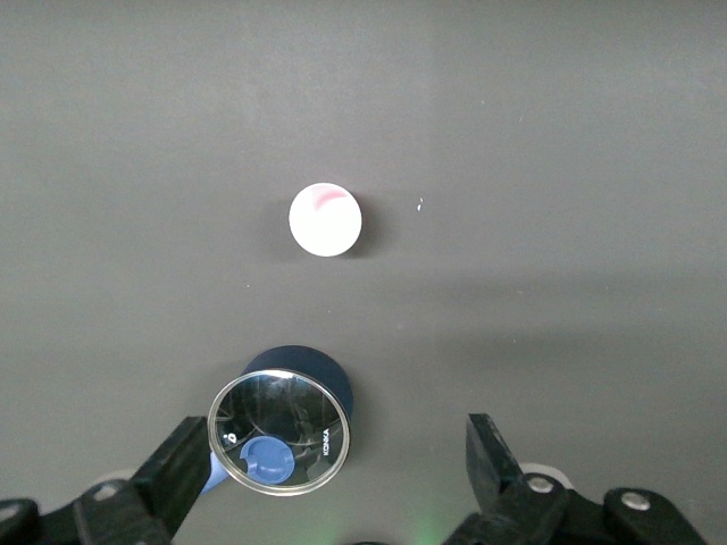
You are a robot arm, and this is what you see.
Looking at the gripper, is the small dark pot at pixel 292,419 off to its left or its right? Left.
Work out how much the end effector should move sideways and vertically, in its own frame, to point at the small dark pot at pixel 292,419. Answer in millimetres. Left by 80 millimeters, then down by 140 millimeters.
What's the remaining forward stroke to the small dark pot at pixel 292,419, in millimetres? 351 millimeters.
